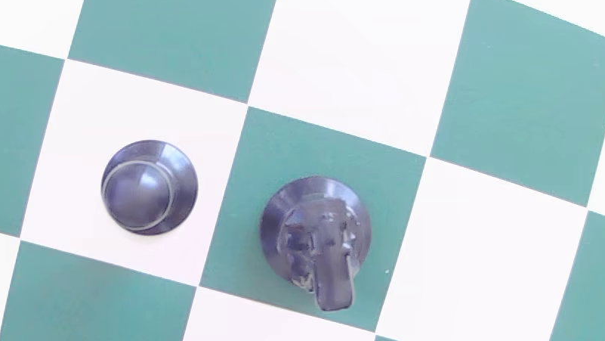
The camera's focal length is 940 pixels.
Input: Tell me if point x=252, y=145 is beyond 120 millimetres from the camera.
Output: Yes
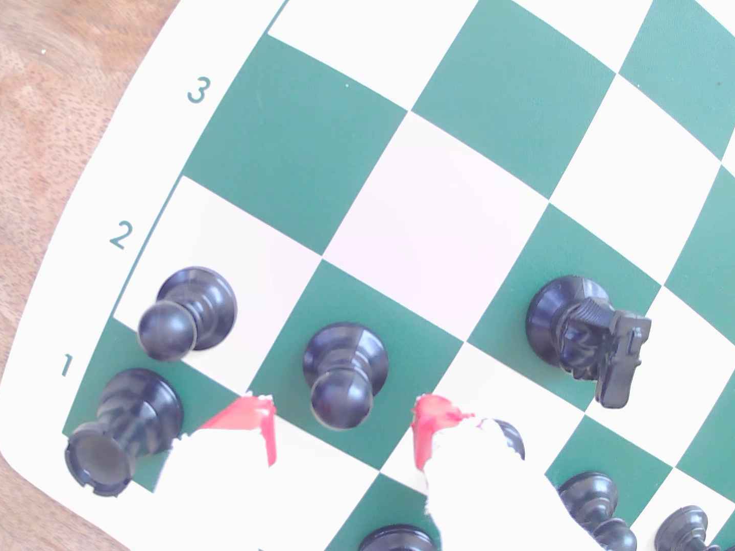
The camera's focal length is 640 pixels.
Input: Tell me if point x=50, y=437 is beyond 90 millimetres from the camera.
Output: Yes
